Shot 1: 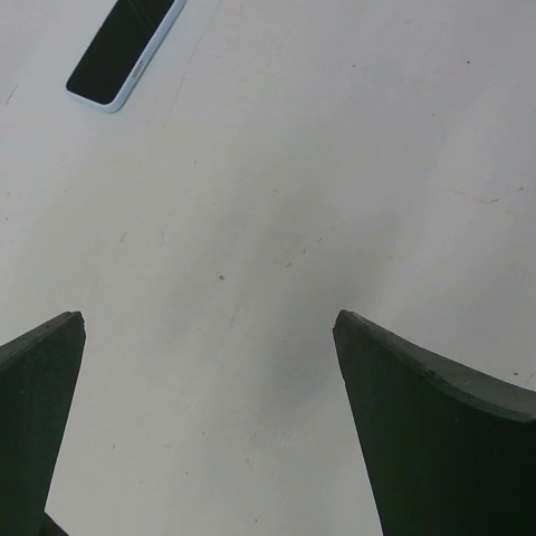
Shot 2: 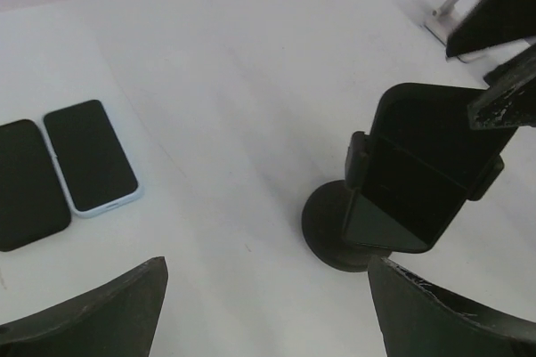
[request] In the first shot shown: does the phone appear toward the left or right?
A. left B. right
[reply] A
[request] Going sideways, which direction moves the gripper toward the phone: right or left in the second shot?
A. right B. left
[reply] B
